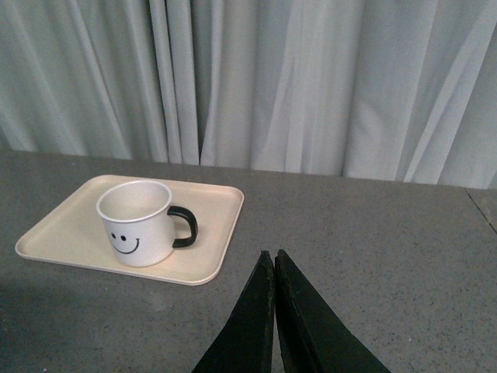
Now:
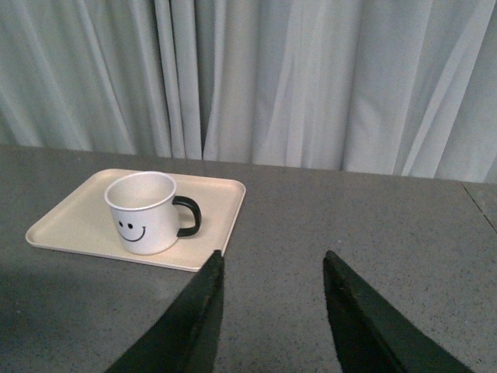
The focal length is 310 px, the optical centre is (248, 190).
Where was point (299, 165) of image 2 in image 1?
[299, 170]
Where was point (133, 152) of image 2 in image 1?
[129, 157]
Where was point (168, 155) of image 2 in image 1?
[165, 160]
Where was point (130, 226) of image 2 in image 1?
[124, 238]
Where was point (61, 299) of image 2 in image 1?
[51, 315]
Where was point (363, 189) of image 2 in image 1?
[365, 196]
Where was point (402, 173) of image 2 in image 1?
[405, 179]
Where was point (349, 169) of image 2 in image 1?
[350, 174]
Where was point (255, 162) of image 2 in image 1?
[253, 167]
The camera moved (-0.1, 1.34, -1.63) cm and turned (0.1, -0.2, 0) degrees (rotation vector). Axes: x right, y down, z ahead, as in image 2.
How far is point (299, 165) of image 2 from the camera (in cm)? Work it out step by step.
Same point in image 1: (299, 170)
Lens distortion: small
Without the rotation = (299, 170) rotated by (-0.1, 0.2, 0) degrees = (300, 171)
Disparity in y = 171 - 165 = 6 px, too small to triangulate
Depth by eye ≈ 65.2 cm
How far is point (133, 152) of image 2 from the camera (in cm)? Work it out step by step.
Same point in image 1: (129, 157)
Lens distortion: small
Without the rotation = (129, 157) rotated by (-0.1, 0.2, 0) degrees = (130, 158)
Disparity in y = 158 - 152 = 6 px, too small to triangulate
Depth by eye ≈ 72.9 cm
